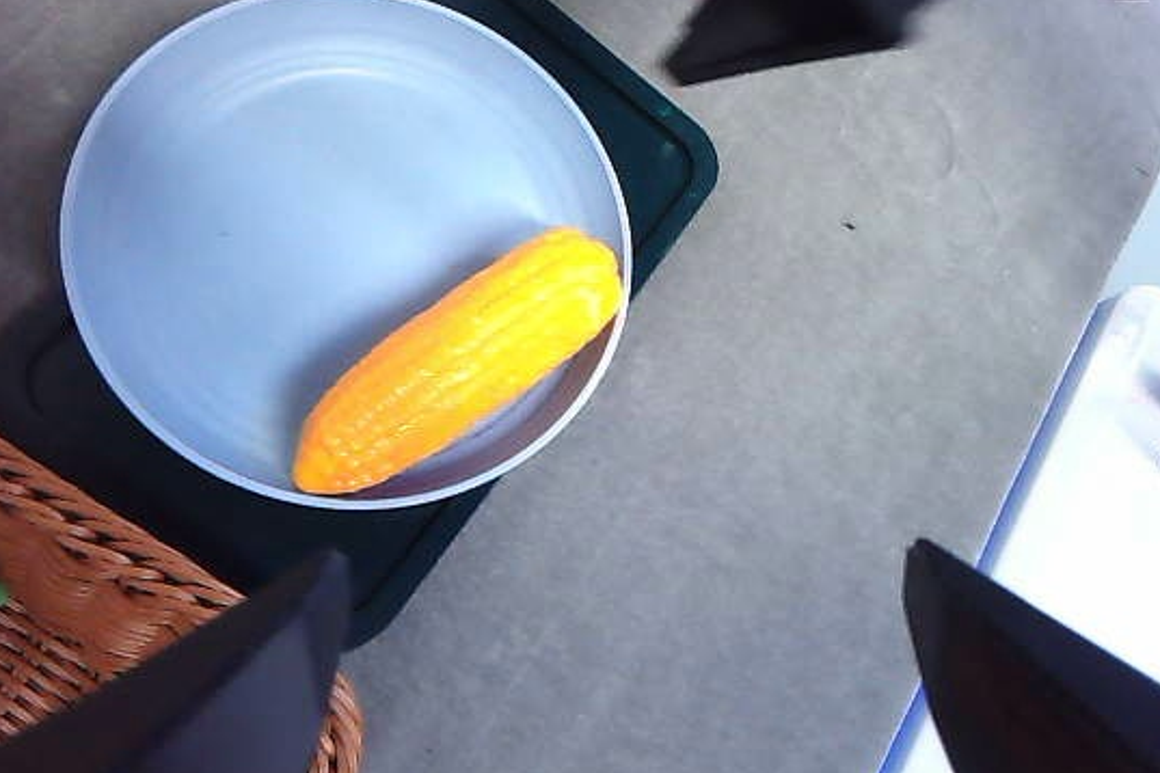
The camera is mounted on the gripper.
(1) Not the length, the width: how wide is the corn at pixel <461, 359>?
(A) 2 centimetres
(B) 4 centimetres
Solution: (B)
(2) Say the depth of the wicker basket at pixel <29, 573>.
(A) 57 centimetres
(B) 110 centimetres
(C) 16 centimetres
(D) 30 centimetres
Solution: (D)
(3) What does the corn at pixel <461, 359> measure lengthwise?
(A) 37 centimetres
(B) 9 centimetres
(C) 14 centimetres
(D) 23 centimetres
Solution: (C)
